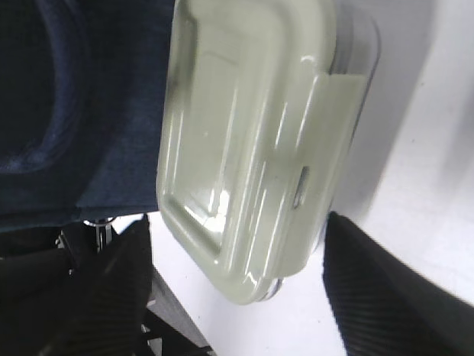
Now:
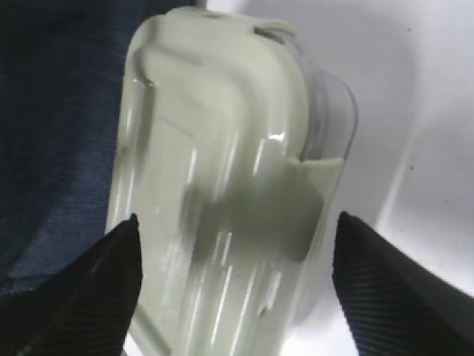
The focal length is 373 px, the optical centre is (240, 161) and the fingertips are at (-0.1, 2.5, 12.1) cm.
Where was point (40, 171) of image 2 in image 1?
[100, 113]
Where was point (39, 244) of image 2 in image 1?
[100, 179]
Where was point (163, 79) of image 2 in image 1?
[207, 16]
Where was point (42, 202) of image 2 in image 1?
[101, 142]
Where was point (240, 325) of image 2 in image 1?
[277, 219]
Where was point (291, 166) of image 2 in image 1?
[321, 79]
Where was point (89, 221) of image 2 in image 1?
[142, 159]
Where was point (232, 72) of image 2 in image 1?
[272, 2]
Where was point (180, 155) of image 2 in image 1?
[226, 83]
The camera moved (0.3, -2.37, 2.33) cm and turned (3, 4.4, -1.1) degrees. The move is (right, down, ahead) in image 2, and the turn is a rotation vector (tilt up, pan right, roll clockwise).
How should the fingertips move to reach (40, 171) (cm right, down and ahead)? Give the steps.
Match in image 1: (100, 113)
Lens distortion: small
Without the rotation = (100, 113) rotated by (-3, -4.4, 1.1) degrees = (68, 128)
Disparity in y = 128 - 171 = -43 px
Pixels from centre = 128 - 161 = -33 px
Depth = (focal length * move down - pixels from centre * move ahead) / disparity = (373 * (-2.37) - (-33) * 2.33) / (-43) = (-884.01 - (-76.89)) / (-43) = -807.12 / (-43) = 18.8 cm
Right of the camera = (x - centre x) * depth / focal length = (40 - 240) * 18.8 / 373 = -10.1 cm
Down from the camera = (y - centre y) * depth / focal length = (171 - 161) * 18.8 / 373 = 0.5 cm
From the fingertips = (right, down, depth) - fingertips = (-10.1, 0.5, 18.8) - (-0.1, 2.5, 12.1) = (-10.0, -2.0, 6.7) cm
Between the fingers? no
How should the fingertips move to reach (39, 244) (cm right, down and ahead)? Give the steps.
Match in image 1: (100, 179)
Lens distortion: small
Without the rotation = (100, 179) rotated by (-3, -4.4, 1.1) degrees = (65, 196)
Disparity in y = 196 - 244 = -48 px
Pixels from centre = 196 - 161 = 35 px
Depth = (focal length * move down - pixels from centre * move ahead) / disparity = (373 * (-2.37) - 35 * 2.33) / (-48) = (-884.01 - 81.55) / (-48) = -965.56 / (-48) = 20.1 cm
Right of the camera = (x - centre x) * depth / focal length = (39 - 240) * 20.1 / 373 = -10.8 cm
Down from the camera = (y - centre y) * depth / focal length = (244 - 161) * 20.1 / 373 = 4.5 cm
From the fingertips = (right, down, depth) - fingertips = (-10.8, 4.5, 20.1) - (-0.1, 2.5, 12.1) = (-10.7, 2.0, 8.0) cm
Between the fingers? no
